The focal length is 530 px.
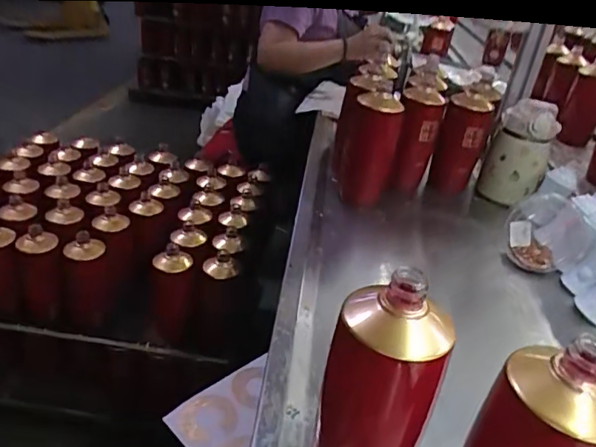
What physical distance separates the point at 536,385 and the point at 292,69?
4.092 ft

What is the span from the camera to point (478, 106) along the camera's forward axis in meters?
1.002

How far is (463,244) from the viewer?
878mm

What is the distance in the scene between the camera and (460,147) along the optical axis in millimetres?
1026

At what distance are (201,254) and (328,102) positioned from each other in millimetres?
628

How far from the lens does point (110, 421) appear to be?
1.143m

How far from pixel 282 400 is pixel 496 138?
740 mm

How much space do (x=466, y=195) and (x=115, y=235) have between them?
72.6cm

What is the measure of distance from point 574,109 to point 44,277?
1316 millimetres

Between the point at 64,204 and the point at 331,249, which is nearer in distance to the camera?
the point at 331,249

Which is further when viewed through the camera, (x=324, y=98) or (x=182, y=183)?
(x=324, y=98)

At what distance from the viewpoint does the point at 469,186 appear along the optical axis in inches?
43.47

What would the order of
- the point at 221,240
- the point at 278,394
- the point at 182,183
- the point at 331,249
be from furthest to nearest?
the point at 182,183 → the point at 221,240 → the point at 331,249 → the point at 278,394

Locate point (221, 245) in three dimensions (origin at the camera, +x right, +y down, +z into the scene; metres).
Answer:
(-0.160, 0.045, 1.108)

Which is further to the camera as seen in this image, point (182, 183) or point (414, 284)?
point (182, 183)

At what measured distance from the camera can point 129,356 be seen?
109.2 centimetres

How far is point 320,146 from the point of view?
1209 mm

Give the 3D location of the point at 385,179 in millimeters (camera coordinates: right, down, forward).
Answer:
(162, -82, 991)

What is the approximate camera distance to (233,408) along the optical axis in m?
0.808

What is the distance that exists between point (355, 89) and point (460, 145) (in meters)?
0.229

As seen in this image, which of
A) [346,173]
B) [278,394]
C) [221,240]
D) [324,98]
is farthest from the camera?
[324,98]

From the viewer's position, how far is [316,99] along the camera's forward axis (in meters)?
1.468

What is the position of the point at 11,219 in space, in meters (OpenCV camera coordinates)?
(-0.577, -0.008, 1.076)
